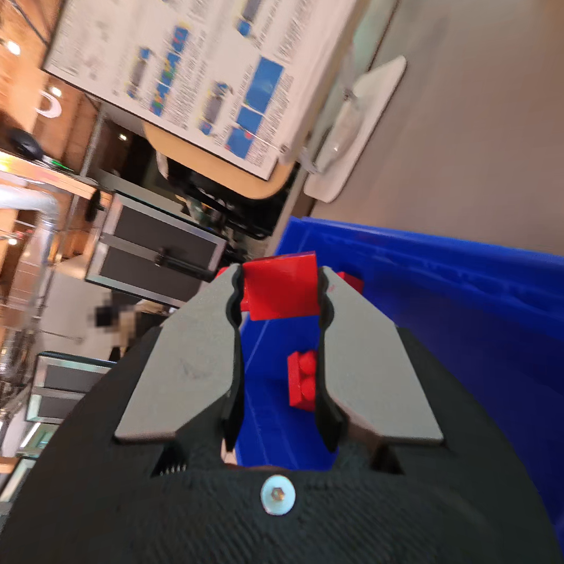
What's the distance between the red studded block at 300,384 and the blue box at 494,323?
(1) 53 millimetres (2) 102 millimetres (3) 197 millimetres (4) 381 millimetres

(3)

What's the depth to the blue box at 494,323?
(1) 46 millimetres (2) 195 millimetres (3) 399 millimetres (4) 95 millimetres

(2)

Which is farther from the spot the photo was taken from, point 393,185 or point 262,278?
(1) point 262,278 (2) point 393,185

(2)

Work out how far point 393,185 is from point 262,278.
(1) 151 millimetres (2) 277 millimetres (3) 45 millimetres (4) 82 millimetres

(2)

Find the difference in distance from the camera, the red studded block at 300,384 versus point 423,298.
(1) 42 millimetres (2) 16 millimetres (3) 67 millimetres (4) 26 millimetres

(3)

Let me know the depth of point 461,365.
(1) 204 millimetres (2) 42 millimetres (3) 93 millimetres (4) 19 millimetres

(1)

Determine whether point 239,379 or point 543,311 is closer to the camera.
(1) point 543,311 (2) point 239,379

(2)

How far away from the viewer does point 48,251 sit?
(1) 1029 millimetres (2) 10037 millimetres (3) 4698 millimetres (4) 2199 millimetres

(3)

